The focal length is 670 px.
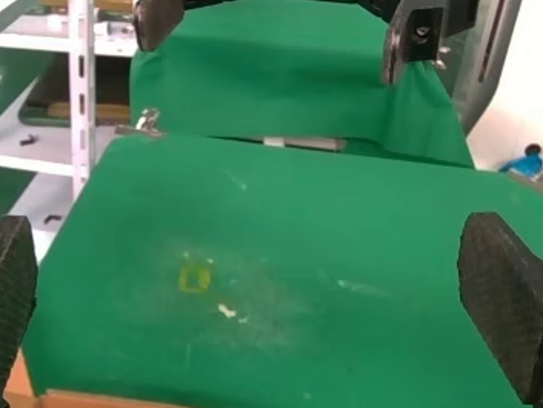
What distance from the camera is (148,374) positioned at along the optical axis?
582mm

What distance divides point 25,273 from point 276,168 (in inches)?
29.48

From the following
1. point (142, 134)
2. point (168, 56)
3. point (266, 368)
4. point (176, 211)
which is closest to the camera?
point (266, 368)

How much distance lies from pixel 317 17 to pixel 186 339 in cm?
97.0

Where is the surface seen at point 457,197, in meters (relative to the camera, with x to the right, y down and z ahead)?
(0.232, -0.008, 0.875)

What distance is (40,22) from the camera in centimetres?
147.8

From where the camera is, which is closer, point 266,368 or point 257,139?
point 266,368

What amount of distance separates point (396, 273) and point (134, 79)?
0.811 meters

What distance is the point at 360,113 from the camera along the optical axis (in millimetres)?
1392

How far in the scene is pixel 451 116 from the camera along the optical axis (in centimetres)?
136.5

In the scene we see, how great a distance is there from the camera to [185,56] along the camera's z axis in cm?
132.2

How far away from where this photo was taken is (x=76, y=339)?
1.979 feet

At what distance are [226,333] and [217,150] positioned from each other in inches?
13.08

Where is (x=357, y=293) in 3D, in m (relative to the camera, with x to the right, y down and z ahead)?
(0.086, 0.092, 0.705)

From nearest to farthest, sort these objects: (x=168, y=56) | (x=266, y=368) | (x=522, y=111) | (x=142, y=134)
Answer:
1. (x=266, y=368)
2. (x=142, y=134)
3. (x=168, y=56)
4. (x=522, y=111)

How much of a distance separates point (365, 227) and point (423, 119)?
0.642 m

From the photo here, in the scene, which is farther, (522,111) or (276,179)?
(522,111)

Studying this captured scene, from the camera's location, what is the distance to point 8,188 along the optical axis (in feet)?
6.435

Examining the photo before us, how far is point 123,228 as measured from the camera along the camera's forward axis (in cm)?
74.5

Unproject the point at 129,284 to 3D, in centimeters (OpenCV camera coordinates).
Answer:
(-14.6, 8.2, 67.4)

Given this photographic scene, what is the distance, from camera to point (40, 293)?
647mm

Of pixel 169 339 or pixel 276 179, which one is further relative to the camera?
pixel 276 179

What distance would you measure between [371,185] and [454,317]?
0.235 meters
